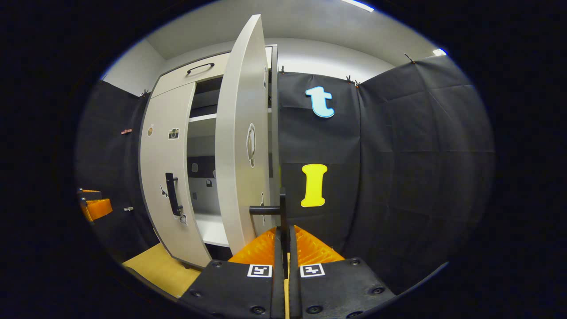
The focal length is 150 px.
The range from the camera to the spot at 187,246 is 32.8 cm.
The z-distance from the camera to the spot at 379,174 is 74.7 cm.
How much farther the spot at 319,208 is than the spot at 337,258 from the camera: 77.5 cm.
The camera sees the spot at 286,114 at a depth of 81.8 cm.
